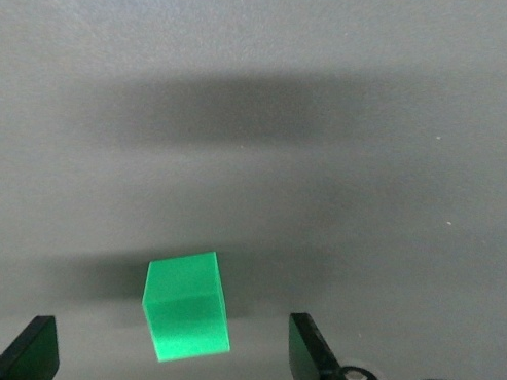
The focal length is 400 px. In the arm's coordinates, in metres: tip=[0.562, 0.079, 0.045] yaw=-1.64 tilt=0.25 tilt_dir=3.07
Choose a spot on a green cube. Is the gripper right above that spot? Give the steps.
Green cube: pixel (187, 306)
Spot straight below the gripper: (176, 318)
Gap right in the image ≈ 0.006 m
Gap up in the image ≈ 0.006 m
Image right, in the arm's axes = (cos(yaw), sin(yaw)) = (cos(-1.64), sin(-1.64)) = (-0.069, -0.998)
Image up, in the arm's axes = (-sin(yaw), cos(yaw)) = (0.998, -0.069)
Move = gap right × image right + gap up × image up = 0.006 × (-0.069, -0.998) + 0.006 × (0.998, -0.069) = (0.006, -0.006) m
New position = tip + move = (0.562, 0.079) + (0.006, -0.006) = (0.568, 0.073) m
Length of the move = √(0.006² + (-0.006)²) = 0.008 m
Lined up (within 0.02 m)? 0.008 < 0.02, so yes
